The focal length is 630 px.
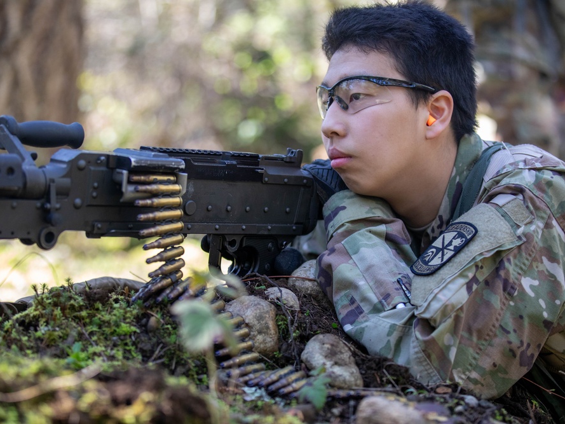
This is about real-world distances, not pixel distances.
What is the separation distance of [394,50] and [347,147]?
0.62m

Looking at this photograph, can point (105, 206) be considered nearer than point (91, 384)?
No

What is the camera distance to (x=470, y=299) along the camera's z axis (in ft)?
9.37

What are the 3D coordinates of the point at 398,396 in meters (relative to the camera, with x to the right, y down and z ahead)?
(0.45, 0.72, 2.47)

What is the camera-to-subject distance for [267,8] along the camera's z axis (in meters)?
14.2

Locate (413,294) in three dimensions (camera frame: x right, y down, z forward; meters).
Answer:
(0.61, 0.38, 2.94)

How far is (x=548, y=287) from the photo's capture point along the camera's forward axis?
2.97 meters

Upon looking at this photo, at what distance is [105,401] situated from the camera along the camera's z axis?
1.87 metres

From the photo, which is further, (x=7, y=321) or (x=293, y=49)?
(x=293, y=49)

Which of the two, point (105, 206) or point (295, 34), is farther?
point (295, 34)

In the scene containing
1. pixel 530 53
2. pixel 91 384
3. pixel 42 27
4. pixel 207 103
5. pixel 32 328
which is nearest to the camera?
pixel 91 384

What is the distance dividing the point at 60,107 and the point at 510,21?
7.01 metres

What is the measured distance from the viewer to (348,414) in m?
2.34

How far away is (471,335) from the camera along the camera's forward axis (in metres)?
2.84

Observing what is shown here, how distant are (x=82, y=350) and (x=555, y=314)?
2126 mm

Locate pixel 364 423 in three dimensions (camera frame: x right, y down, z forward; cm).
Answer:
(27, 69, 206)

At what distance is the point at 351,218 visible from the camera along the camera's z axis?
11.3ft

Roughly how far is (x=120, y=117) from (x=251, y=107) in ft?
9.36

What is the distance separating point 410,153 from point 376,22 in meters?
0.77

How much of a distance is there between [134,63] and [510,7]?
7.40 meters

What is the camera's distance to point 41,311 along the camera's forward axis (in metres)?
2.74

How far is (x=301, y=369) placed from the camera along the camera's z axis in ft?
9.00

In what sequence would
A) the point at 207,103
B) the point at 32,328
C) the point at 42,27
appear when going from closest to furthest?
the point at 32,328
the point at 42,27
the point at 207,103
